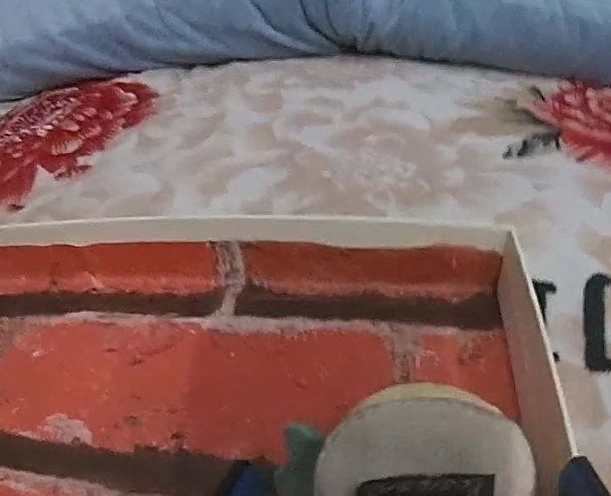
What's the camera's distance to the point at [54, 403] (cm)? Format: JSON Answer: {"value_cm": 18.6}
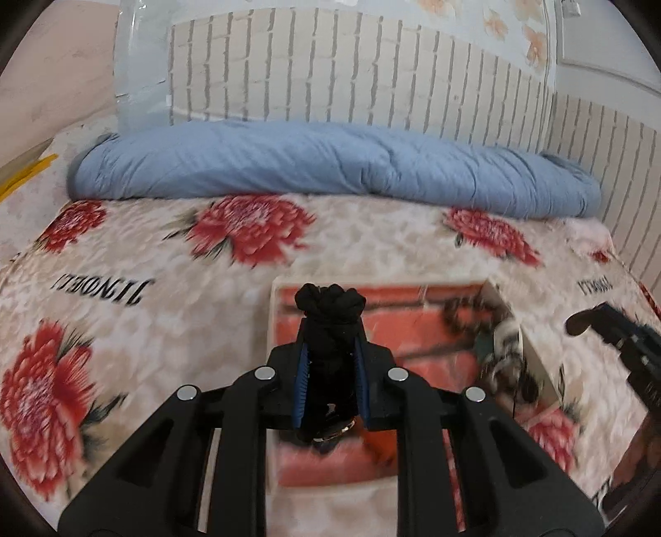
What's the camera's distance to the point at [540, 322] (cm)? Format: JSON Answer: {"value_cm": 32.6}
